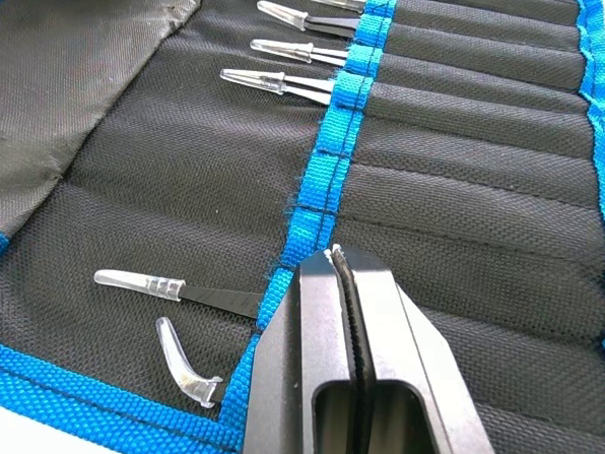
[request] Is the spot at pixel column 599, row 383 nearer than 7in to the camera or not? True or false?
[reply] true
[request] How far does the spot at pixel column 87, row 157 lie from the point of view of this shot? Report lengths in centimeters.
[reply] Depth: 11.8cm.
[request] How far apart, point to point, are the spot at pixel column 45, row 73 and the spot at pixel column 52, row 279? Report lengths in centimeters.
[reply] About 7.2cm.
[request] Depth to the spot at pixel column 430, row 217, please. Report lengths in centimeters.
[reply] It's roughly 10.9cm from the lens.
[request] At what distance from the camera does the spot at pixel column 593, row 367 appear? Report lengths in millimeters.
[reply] About 90mm.
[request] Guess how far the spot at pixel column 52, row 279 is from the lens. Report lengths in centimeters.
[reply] That's 10.0cm.
